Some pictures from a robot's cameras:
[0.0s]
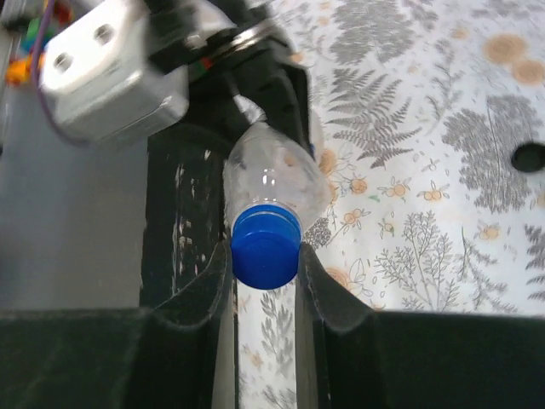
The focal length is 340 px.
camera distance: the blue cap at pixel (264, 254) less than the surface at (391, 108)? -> yep
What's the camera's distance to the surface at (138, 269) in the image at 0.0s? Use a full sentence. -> The depth of the surface at (138, 269) in the image at 0.0s is 45.2 centimetres.
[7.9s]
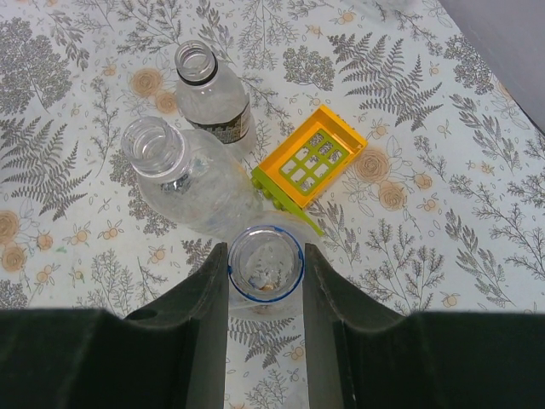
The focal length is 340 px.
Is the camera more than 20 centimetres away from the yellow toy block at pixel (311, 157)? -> yep
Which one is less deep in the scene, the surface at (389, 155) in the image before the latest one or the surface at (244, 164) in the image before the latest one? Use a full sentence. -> Out of the surface at (389, 155) in the image before the latest one and the surface at (244, 164) in the image before the latest one, closest to the camera is the surface at (244, 164) in the image before the latest one.
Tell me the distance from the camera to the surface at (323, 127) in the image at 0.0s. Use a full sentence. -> Relative to the camera, the surface at (323, 127) in the image at 0.0s sits at a depth of 41.9 centimetres.
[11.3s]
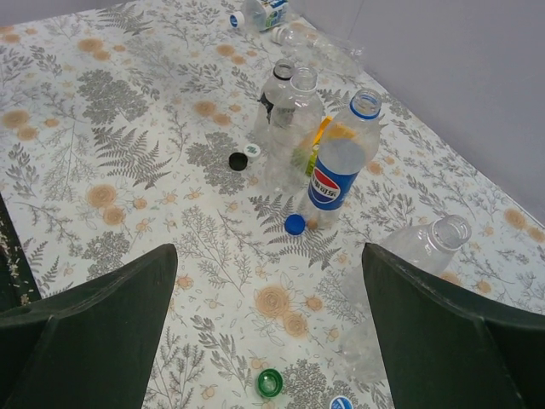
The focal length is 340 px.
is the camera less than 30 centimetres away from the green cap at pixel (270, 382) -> nope
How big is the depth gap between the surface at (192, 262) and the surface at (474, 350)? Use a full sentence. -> The surface at (192, 262) sits deeper in the scene than the surface at (474, 350), by 38.5 centimetres.
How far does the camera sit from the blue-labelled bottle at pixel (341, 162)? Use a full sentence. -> Measured from the camera, the blue-labelled bottle at pixel (341, 162) is 37.2 centimetres away.
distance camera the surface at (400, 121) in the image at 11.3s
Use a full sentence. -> The camera is separated from the surface at (400, 121) in the image at 11.3s by 66.1 centimetres.
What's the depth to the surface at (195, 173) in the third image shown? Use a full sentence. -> The surface at (195, 173) in the third image shown has a depth from the camera of 52.8 centimetres.
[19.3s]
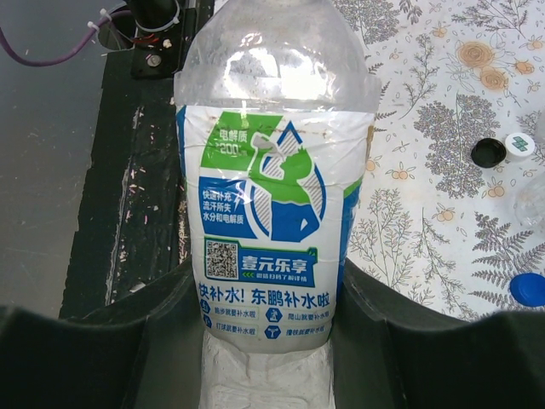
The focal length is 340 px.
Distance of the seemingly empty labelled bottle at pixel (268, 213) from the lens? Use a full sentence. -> The depth of the seemingly empty labelled bottle at pixel (268, 213) is 9.1 centimetres.
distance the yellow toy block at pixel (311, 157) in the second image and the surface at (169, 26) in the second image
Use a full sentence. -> Going straight from the yellow toy block at pixel (311, 157) in the second image to the surface at (169, 26) in the second image covers 25.3 centimetres.
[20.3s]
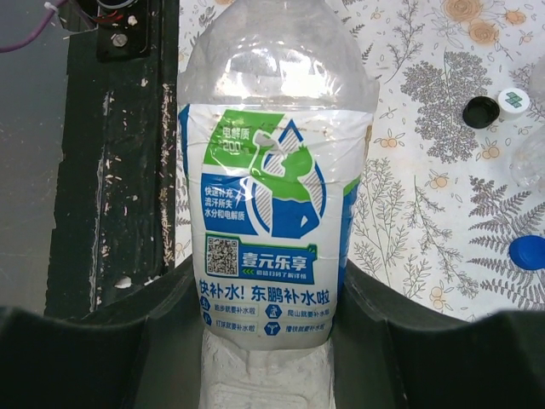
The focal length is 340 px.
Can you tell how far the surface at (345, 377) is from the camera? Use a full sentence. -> From the look of it, the surface at (345, 377) is 8.9 centimetres from the camera.
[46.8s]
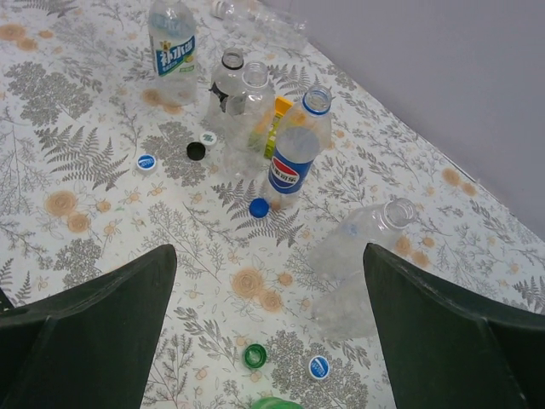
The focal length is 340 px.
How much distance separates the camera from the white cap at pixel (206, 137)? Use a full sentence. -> The white cap at pixel (206, 137) has a depth from the camera of 55.9 centimetres.
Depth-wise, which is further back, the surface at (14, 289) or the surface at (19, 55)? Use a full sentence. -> Between the surface at (14, 289) and the surface at (19, 55), the one lying at greater depth is the surface at (19, 55).
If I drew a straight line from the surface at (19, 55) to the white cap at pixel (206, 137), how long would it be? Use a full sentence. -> Taking depth into account, the surface at (19, 55) and the white cap at pixel (206, 137) are 35.5 centimetres apart.
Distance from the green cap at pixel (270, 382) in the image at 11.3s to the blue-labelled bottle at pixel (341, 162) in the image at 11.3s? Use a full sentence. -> The distance from the blue-labelled bottle at pixel (341, 162) in the image at 11.3s to the green cap at pixel (270, 382) in the image at 11.3s is 26.5 centimetres.
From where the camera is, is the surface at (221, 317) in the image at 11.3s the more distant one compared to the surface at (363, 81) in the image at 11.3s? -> nope
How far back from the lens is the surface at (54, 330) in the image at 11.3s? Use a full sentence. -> The camera is separated from the surface at (54, 330) in the image at 11.3s by 6.6 centimetres.
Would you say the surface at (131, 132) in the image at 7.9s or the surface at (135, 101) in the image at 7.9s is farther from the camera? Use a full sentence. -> Comparing how far the surface at (131, 132) in the image at 7.9s and the surface at (135, 101) in the image at 7.9s are from the camera, the farther is the surface at (135, 101) in the image at 7.9s.
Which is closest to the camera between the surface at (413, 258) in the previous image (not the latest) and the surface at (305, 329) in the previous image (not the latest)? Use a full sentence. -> Between the surface at (305, 329) in the previous image (not the latest) and the surface at (413, 258) in the previous image (not the latest), the nearer to the camera turns out to be the surface at (305, 329) in the previous image (not the latest).
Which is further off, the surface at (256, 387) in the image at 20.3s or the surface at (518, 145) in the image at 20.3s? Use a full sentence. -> Of the surface at (256, 387) in the image at 20.3s and the surface at (518, 145) in the image at 20.3s, the more remote from the camera is the surface at (518, 145) in the image at 20.3s.
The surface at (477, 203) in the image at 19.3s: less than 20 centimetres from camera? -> nope
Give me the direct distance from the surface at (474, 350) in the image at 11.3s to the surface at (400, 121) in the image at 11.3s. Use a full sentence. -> Measured point to point, the surface at (474, 350) in the image at 11.3s and the surface at (400, 121) in the image at 11.3s are 66.2 centimetres apart.
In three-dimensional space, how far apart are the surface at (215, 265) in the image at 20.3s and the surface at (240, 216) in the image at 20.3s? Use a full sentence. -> The distance from the surface at (215, 265) in the image at 20.3s to the surface at (240, 216) in the image at 20.3s is 1.6 centimetres.
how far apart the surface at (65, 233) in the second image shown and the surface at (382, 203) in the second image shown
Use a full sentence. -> The segment joining the surface at (65, 233) in the second image shown and the surface at (382, 203) in the second image shown has a length of 35.5 centimetres.
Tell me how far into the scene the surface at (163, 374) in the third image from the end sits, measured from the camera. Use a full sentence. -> The distance between the lens and the surface at (163, 374) in the third image from the end is 7.0 centimetres.
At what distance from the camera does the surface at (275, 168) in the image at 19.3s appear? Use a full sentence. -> The surface at (275, 168) in the image at 19.3s is at a depth of 8.8 centimetres.
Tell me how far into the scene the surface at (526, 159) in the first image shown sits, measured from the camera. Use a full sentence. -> The depth at the surface at (526, 159) in the first image shown is 32.1 centimetres.
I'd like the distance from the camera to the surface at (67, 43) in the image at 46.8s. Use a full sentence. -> The surface at (67, 43) in the image at 46.8s appears at a camera distance of 60.1 centimetres.
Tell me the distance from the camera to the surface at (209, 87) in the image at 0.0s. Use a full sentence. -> The range from the camera to the surface at (209, 87) in the image at 0.0s is 17.1 centimetres.
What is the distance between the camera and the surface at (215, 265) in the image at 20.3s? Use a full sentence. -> The surface at (215, 265) in the image at 20.3s lies at roughly 9.5 centimetres from the camera.
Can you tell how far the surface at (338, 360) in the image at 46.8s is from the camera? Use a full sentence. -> The surface at (338, 360) in the image at 46.8s appears at a camera distance of 45.6 centimetres.
